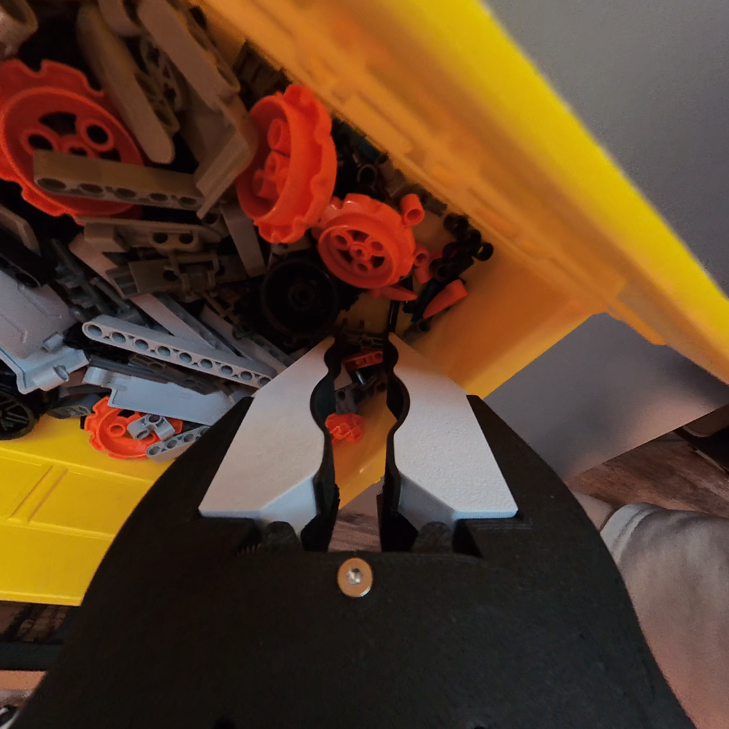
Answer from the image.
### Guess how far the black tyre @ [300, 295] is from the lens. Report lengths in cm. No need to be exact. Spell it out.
Twelve centimetres.

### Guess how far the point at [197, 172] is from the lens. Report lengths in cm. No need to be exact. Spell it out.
Nine centimetres.

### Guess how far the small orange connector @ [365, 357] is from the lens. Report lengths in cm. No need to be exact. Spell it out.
Fifteen centimetres.

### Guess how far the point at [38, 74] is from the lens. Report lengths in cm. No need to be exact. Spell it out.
Eight centimetres.

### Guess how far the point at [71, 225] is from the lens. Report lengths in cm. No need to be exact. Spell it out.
Eleven centimetres.

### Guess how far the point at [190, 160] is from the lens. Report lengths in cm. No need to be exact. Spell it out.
Ten centimetres.

